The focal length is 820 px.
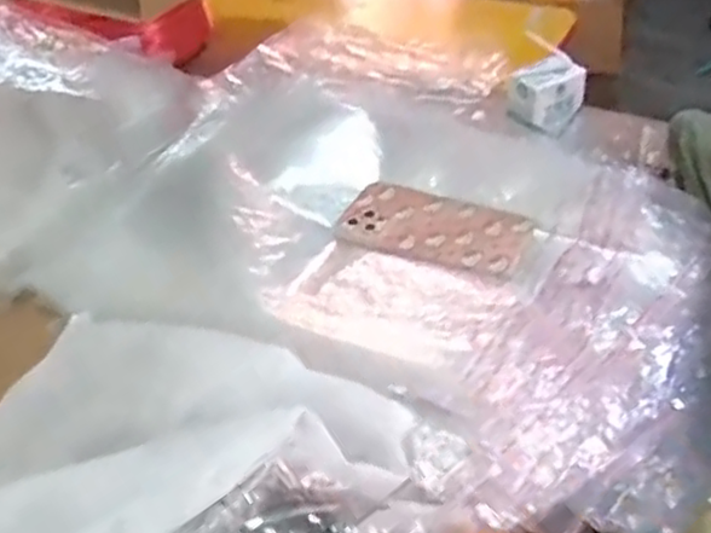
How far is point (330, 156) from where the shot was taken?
0.774 m

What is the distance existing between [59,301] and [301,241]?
0.685ft

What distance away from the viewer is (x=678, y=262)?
639 millimetres

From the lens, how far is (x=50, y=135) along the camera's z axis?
84.8 centimetres

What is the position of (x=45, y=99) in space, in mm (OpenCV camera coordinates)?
(-322, -173, 876)

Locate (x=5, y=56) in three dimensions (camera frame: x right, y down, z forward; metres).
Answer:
(-0.374, -0.224, 0.905)

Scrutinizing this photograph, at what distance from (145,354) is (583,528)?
0.310 meters

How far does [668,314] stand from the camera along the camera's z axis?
0.607m

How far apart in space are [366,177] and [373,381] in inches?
9.83

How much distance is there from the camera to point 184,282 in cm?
68.6

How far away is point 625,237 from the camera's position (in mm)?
658

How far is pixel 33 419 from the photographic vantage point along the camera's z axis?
546mm

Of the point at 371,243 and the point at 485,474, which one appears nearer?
the point at 485,474

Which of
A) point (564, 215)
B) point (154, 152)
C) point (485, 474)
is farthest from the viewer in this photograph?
point (154, 152)

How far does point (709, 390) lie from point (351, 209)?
0.329 m

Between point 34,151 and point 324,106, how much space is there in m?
0.293

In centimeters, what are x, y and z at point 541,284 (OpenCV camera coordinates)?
(14.5, 1.4, 63.3)

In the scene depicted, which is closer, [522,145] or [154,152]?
[522,145]

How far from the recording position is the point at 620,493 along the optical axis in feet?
1.722

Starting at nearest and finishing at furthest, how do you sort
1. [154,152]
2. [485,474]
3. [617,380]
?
[485,474], [617,380], [154,152]

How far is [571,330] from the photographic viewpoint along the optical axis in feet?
1.947

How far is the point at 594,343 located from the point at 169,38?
0.728m

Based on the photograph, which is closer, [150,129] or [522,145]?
[522,145]
